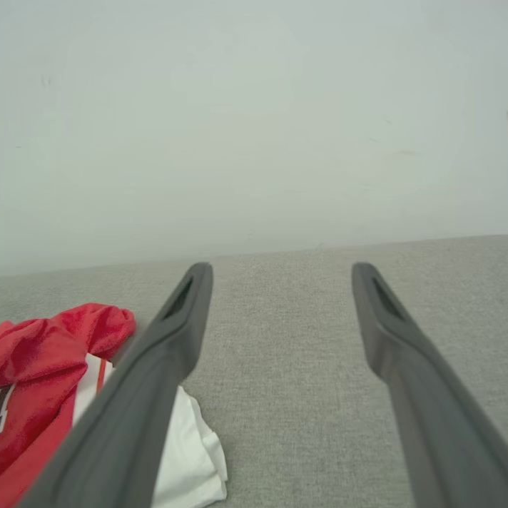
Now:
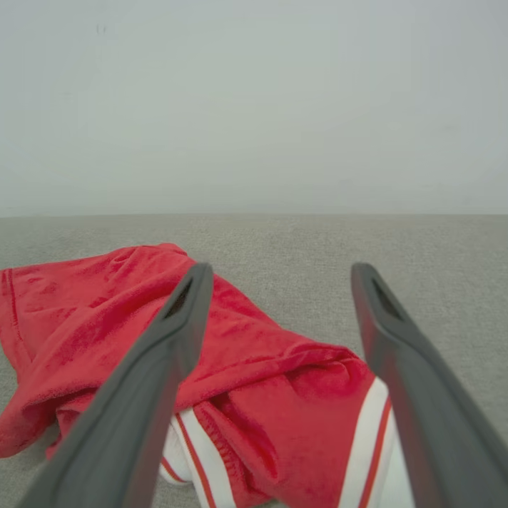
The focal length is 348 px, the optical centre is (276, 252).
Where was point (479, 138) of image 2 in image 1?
[437, 160]
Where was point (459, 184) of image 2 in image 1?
[423, 207]
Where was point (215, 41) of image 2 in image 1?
[163, 86]
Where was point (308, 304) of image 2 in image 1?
[269, 361]
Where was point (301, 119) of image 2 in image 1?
[258, 156]
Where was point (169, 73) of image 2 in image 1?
[119, 119]
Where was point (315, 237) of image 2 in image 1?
[276, 281]
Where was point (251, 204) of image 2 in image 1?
[217, 244]
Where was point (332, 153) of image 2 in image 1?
[293, 187]
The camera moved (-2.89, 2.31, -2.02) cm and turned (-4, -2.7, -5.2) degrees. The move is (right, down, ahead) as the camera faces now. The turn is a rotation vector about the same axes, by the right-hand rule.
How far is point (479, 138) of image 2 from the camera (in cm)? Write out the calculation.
In image 1: (437, 160)
Lens distortion: small
Corrected for the turn = (437, 160) rotated by (4, 2.7, 5.2) degrees = (470, 147)
Parallax in x = 470 - 479 = -9 px, too small to triangulate
Estimated depth ≈ 55.3 cm
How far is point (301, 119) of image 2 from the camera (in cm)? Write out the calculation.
In image 1: (258, 156)
Lens distortion: small
Corrected for the turn = (258, 156) rotated by (4, 2.7, 5.2) degrees = (284, 129)
Parallax in x = 284 - 301 = -17 px
Pixels from centre = 284 - 276 = 8 px
Depth = (focal length · move right - pixels from centre · move ahead) / parallax = (348 · (-2.89) - 8 · (-2.02)) / (-17) = (-1005.72 - (-16.16)) / (-17) = -989.56 / (-17) = 58.2 cm
